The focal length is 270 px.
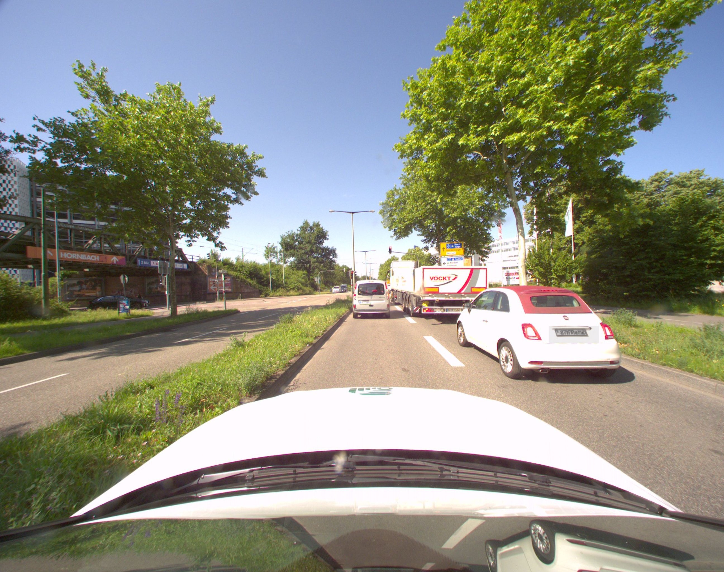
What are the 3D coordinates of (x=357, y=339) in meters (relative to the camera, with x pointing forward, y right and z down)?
(7.59, -0.26, 1.53)

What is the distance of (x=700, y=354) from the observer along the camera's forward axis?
453 centimetres

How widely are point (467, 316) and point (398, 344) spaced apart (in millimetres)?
1804

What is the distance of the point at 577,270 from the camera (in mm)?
20781

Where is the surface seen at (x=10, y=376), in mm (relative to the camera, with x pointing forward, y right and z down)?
(5659, -7449, 1906)

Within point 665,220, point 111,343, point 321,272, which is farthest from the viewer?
point 321,272

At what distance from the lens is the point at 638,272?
43.6 ft

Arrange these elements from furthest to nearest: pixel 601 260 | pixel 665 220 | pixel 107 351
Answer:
pixel 601 260 → pixel 665 220 → pixel 107 351

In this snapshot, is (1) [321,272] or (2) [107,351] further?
(1) [321,272]

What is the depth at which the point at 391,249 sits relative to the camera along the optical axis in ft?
104

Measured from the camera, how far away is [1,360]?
22.5 feet

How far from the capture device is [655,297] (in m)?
13.4

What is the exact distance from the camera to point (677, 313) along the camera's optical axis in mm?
10752

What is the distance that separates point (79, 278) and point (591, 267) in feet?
189

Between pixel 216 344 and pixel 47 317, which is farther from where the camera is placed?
pixel 47 317

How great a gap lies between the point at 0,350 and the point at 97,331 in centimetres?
513

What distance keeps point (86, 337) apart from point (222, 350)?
22.3 feet

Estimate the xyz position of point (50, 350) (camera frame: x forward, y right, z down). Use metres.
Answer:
(7.88, -9.22, 1.91)

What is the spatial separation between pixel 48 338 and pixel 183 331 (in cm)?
381

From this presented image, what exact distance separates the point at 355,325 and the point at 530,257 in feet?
64.4

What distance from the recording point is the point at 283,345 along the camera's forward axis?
5780mm

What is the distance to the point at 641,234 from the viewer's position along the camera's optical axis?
13158 millimetres

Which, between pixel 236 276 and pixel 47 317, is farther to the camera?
pixel 236 276
